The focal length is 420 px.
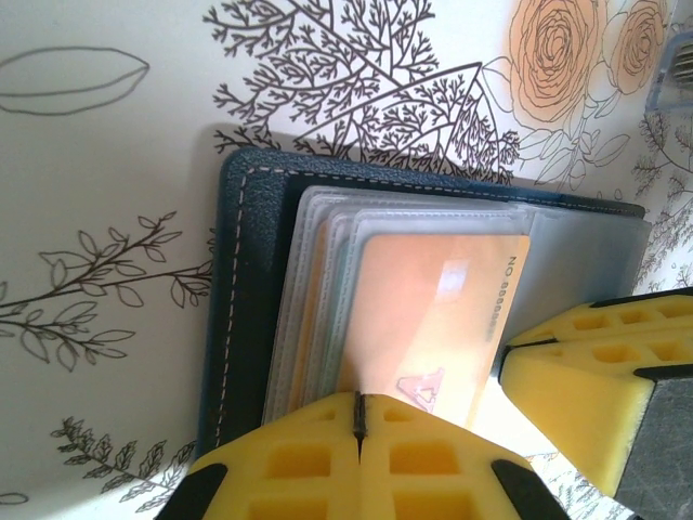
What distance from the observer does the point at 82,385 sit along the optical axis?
7.2 cm

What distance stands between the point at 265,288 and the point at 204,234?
0.63 inches

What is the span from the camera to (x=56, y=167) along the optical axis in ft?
0.20

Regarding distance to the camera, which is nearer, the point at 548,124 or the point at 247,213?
the point at 247,213

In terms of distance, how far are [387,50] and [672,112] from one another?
133mm

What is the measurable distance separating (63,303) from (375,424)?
0.06 m

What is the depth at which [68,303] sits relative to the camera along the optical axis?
0.220ft

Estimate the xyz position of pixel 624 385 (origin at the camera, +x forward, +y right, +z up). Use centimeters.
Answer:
(9.9, 6.5, -3.0)

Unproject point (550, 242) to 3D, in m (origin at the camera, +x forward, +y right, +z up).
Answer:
(0.126, 0.060, 0.006)

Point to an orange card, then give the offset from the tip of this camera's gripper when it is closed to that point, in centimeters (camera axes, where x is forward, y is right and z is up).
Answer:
(433, 314), offset (0.6, 1.8, 2.2)

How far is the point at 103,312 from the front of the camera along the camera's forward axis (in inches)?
2.77

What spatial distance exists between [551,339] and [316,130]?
0.319 ft

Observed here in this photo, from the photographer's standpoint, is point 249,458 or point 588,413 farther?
point 588,413

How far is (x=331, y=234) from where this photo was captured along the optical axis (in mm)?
78

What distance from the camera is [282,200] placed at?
0.08m

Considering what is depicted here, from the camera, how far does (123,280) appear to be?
0.07 metres

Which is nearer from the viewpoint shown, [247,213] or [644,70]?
[247,213]

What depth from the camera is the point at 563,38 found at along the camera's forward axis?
109 millimetres
